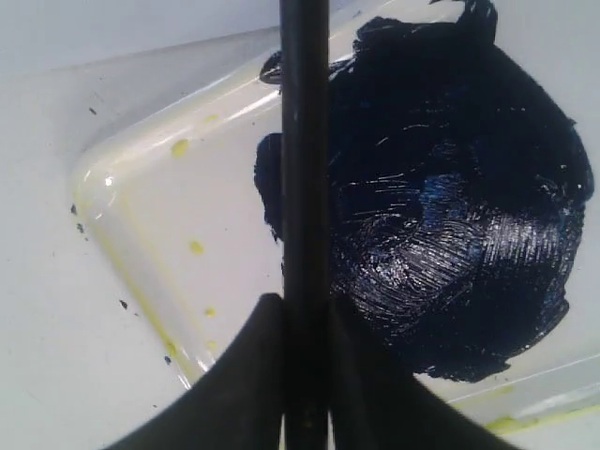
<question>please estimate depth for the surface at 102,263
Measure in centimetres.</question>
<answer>It's roughly 23 cm from the lens.</answer>
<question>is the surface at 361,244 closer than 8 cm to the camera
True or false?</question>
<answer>False</answer>
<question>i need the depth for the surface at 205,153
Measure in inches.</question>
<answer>8 in or so.</answer>
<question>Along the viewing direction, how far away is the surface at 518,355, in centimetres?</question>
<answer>About 21 cm.</answer>
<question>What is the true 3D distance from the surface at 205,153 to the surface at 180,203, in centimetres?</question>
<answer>That's roughly 3 cm.</answer>
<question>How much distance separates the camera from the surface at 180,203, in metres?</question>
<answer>Looks like 0.21 m.</answer>
